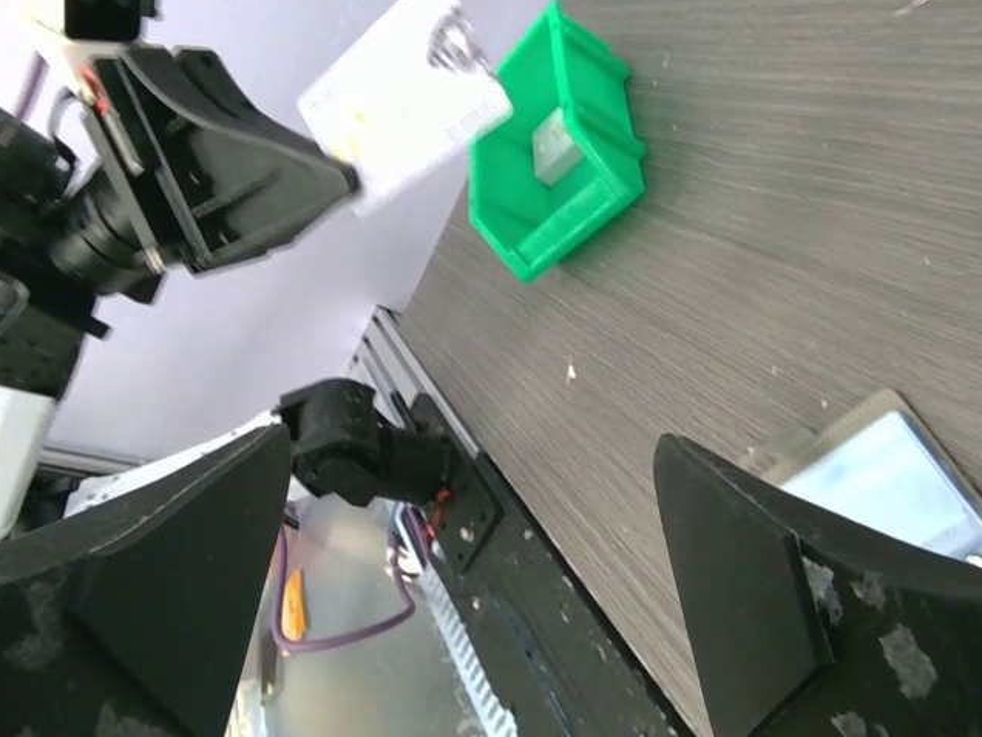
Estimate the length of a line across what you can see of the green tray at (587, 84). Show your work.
Physical size ≈ 16.8 cm
Edge pixels: (470, 208), (628, 70)
Apparent size = sqrt((628 - 470)^2 + (208 - 70)^2) = 210 px
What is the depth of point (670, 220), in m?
0.450
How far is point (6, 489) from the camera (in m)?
0.436
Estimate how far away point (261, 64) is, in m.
0.667
